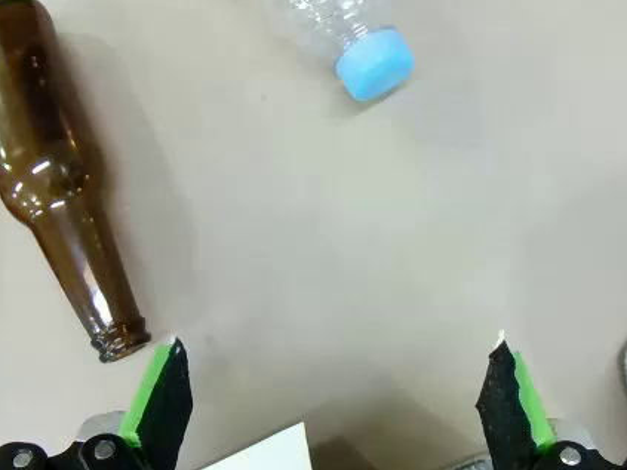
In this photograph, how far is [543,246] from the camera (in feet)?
0.702

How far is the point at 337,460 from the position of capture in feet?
0.701

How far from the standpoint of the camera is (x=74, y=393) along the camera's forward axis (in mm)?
215

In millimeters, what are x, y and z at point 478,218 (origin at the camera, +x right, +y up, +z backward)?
(69, 7, -217)

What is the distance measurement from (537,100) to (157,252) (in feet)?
0.577

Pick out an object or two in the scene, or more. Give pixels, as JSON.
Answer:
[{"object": "blue cap", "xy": [375, 64]}]

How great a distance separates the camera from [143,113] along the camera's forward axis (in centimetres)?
22.0

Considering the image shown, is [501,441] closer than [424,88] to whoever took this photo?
Yes

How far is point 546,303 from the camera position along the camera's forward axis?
213 millimetres

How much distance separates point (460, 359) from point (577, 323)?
2.15 inches

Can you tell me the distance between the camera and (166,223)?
0.721 feet

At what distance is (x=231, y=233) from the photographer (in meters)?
0.221

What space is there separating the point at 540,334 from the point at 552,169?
0.070 meters

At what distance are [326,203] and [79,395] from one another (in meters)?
0.138

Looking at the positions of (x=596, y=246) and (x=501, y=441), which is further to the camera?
(x=596, y=246)

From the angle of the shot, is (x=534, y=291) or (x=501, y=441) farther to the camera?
(x=534, y=291)

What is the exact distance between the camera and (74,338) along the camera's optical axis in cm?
21.6

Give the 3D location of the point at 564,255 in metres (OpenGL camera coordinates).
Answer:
(0.107, -0.009, -0.213)
